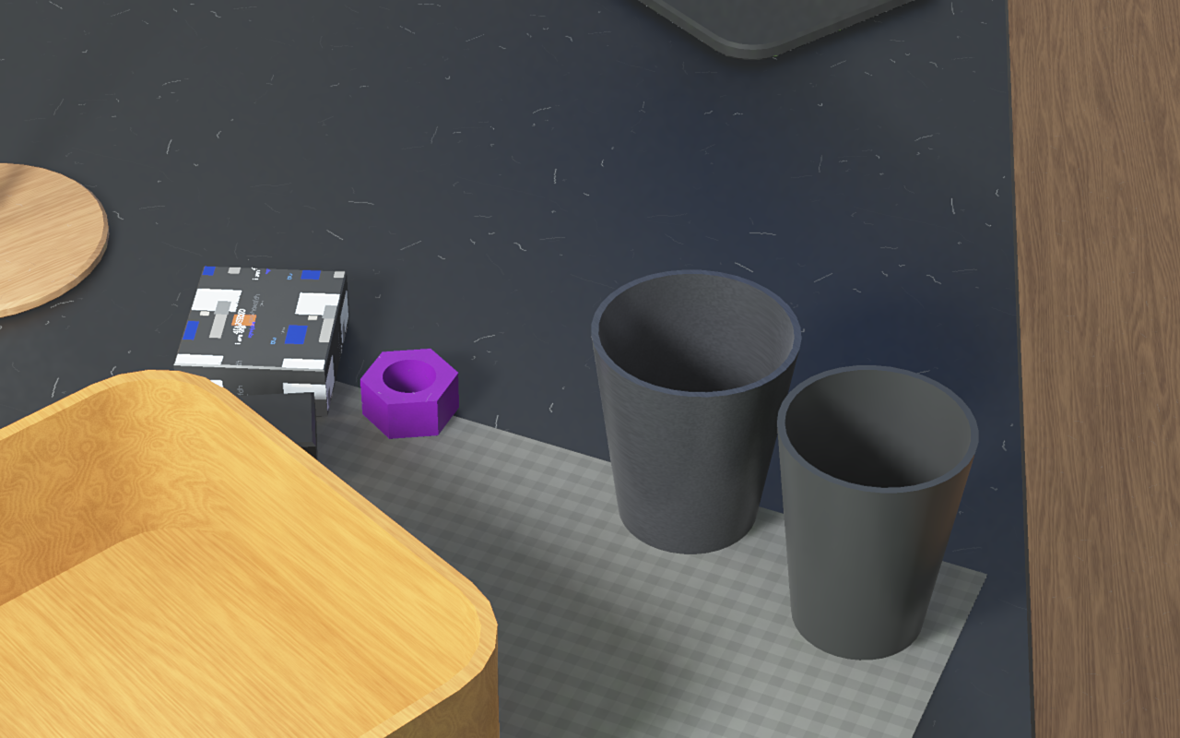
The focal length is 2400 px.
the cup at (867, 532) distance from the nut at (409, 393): 24.9cm
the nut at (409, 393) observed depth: 107.7cm
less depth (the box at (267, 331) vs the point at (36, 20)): The box at (267, 331)
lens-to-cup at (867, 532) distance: 92.2cm
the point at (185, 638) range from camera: 97.7cm
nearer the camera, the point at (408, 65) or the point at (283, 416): The point at (283, 416)
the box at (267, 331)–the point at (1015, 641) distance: 36.5cm
